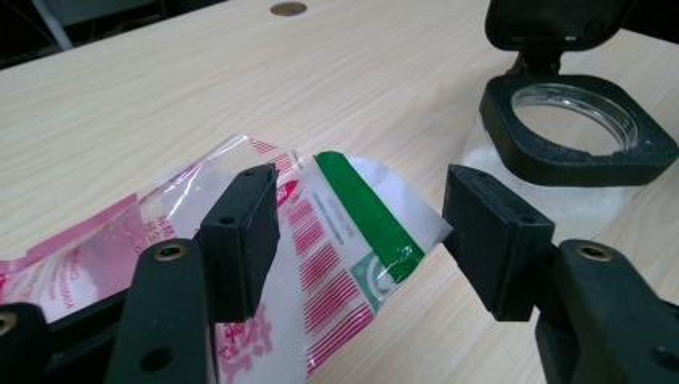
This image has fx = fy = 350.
Seen from the camera, which is farther off, the surface at <175, 42> or the surface at <537, 247>?
surface at <175, 42>
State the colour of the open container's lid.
Black
Which of the two, the surface at <394, 301> or the surface at <281, 47>, is further from the camera?
surface at <281, 47>
Depth-wise, the surface at <175, 138> or the black square collar near <559, 151>: which comes first?
black square collar near <559, 151>
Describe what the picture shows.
Black gripper fingers are positioned around a crumpled printed plastic wrapper on a light wood-grain table, with an open clear container with a black rim and lid nearby.
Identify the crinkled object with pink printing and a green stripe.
It is a plastic packet or wrapper.
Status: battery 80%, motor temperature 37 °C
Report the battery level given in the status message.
80%
